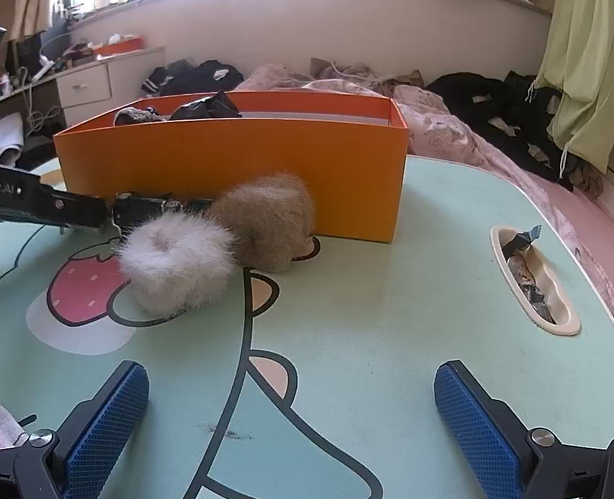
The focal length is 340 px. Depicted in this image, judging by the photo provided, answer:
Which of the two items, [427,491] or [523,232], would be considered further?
[523,232]

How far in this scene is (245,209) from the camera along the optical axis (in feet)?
0.48

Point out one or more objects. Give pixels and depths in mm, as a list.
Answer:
- mint cartoon table [373,334]: 135 mm

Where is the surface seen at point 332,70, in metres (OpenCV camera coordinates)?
(0.107, -0.708, 1.204)

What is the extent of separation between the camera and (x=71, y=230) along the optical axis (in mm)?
204

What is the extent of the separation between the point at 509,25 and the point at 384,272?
1456mm

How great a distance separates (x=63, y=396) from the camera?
9.8 cm

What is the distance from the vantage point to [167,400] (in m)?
0.10

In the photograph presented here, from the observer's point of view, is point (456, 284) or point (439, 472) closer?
point (439, 472)

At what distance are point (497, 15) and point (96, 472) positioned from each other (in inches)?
62.43

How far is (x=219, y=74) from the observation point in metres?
1.26

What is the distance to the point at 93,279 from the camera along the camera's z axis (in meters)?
0.16

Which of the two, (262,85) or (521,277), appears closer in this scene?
(521,277)

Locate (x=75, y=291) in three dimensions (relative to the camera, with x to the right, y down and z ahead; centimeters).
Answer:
(-12.4, 2.1, 15.0)

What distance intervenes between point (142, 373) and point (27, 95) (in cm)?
207.0

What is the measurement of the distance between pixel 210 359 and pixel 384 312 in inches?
3.03

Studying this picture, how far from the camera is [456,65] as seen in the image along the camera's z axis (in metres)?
1.14

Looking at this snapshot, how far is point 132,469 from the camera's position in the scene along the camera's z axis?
8.0 cm
